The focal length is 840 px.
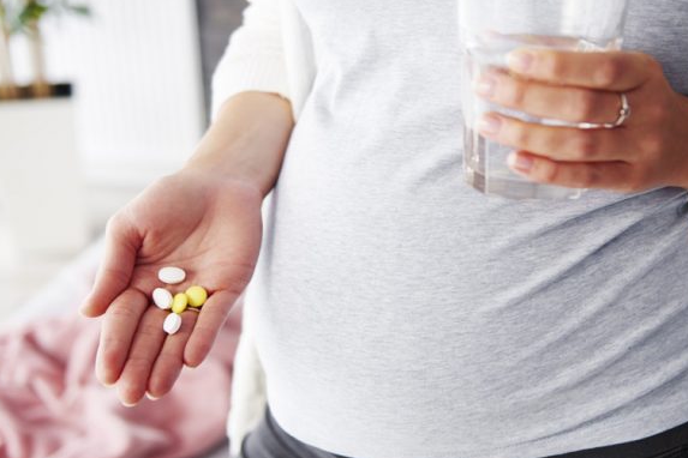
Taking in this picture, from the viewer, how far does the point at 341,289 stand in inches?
27.5

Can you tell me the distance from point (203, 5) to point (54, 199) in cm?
95

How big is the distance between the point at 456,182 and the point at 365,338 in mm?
149

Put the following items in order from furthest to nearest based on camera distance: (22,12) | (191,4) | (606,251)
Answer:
(191,4) → (22,12) → (606,251)

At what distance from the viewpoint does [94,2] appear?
323cm

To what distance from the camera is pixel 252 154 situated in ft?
2.61

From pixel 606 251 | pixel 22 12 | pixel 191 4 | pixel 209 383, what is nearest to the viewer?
pixel 606 251

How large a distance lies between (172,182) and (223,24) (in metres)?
2.59

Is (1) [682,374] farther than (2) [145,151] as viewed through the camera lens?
No

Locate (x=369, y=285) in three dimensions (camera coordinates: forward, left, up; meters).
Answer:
(0.69, -0.02, -0.05)

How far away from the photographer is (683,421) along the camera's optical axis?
68 cm

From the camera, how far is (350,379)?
70 cm

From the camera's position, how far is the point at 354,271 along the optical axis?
2.26ft

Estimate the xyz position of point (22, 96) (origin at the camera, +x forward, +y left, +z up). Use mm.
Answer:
(2684, 1024, 422)

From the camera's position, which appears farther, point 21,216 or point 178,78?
point 178,78

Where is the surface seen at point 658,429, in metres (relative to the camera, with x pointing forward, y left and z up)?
(0.67, -0.25, -0.16)

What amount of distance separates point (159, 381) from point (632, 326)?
1.21ft

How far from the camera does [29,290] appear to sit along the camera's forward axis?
8.64 feet

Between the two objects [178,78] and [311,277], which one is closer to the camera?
[311,277]

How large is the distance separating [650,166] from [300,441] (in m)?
0.43

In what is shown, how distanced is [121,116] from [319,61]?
9.20 feet

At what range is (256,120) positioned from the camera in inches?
32.7

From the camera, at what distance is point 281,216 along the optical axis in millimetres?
759
